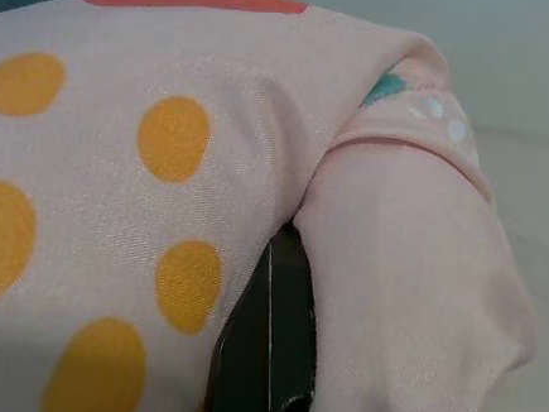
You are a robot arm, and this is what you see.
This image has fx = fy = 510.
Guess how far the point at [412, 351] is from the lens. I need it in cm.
6.7 cm.
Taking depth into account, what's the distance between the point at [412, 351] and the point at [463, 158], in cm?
5.1 cm.
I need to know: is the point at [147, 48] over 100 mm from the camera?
No.
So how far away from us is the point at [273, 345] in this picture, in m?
0.070 m.
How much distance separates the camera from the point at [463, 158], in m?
0.104 m.
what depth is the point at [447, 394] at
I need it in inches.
2.5 in.
